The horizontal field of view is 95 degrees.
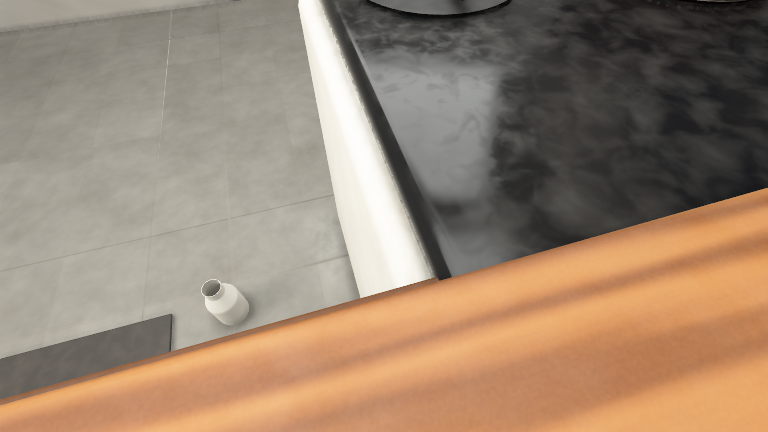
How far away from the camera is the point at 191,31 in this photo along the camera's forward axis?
7.352 ft

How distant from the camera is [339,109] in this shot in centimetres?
51.5

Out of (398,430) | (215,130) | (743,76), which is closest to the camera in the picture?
(398,430)

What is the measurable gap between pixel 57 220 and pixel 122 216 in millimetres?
254

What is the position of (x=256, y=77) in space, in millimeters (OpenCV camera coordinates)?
(-710, -772, 1958)

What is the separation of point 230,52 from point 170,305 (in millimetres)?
1577

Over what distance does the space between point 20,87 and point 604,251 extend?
9.174ft

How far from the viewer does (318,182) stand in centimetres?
152.1

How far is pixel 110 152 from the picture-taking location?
162.7cm

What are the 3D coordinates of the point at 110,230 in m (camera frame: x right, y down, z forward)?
(-1.076, 0.057, 1.383)

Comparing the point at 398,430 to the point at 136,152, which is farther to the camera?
the point at 136,152

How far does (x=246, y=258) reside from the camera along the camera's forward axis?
4.300 ft

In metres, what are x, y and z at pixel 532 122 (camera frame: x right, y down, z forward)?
(0.168, -0.105, 0.396)

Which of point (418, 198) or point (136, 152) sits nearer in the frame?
point (418, 198)

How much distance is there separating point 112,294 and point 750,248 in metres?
1.58

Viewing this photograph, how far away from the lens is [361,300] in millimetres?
293

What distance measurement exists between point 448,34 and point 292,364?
47.8 cm

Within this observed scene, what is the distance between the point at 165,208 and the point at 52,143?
2.529 feet

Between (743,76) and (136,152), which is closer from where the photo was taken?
(743,76)

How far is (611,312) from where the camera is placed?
24.1cm

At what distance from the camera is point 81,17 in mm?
2299

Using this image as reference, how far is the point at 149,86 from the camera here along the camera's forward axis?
1.91m

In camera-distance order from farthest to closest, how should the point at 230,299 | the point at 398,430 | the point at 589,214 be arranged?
the point at 230,299 → the point at 589,214 → the point at 398,430
